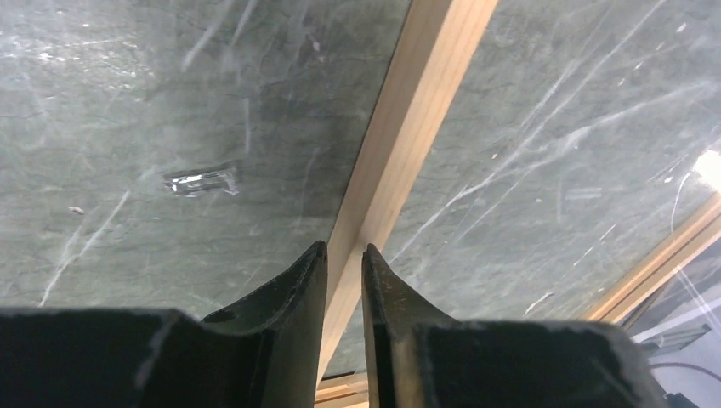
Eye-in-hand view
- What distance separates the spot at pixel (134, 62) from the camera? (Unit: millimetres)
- 100 millimetres
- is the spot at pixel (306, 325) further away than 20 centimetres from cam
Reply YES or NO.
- NO
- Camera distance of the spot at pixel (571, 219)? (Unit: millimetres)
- 240 millimetres
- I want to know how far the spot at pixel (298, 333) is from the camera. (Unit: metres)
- 0.079 metres
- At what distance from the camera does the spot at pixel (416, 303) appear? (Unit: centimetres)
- 8.6 centimetres
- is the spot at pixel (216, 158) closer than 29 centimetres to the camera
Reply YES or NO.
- YES
